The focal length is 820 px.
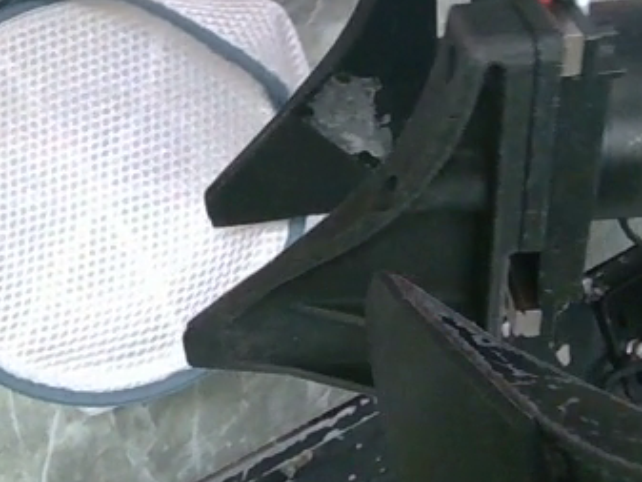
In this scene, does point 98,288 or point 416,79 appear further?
point 98,288

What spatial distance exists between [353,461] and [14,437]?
6.75 inches

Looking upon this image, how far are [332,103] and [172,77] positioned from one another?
3.03 inches

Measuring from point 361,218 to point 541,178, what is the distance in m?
0.039

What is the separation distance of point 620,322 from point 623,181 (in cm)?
31.9

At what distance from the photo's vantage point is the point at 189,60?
30.2 cm

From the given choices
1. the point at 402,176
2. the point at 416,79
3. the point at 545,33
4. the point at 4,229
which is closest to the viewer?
the point at 545,33

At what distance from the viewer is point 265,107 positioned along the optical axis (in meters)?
0.307

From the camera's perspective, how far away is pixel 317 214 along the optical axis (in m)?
0.282

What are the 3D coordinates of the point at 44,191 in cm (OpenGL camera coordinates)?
(-10.5, 1.9, -30.2)

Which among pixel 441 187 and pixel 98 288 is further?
pixel 98 288

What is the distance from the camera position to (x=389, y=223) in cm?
18.9

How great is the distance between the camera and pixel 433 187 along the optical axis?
0.181 meters

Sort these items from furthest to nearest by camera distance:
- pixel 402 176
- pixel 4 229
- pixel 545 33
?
pixel 4 229 > pixel 402 176 > pixel 545 33

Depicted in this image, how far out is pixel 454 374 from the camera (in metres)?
0.102

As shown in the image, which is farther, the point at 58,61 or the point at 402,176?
the point at 58,61

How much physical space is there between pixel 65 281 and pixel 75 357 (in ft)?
0.097

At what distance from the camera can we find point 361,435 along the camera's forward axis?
436 millimetres

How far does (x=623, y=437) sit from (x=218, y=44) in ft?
0.804

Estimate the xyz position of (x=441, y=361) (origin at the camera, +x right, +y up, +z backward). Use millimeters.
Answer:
(14, -15, -107)

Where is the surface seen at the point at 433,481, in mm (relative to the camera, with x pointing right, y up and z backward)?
(14, -31, -111)

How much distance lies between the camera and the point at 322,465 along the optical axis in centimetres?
42.7

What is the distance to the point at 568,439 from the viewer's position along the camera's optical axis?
80 mm
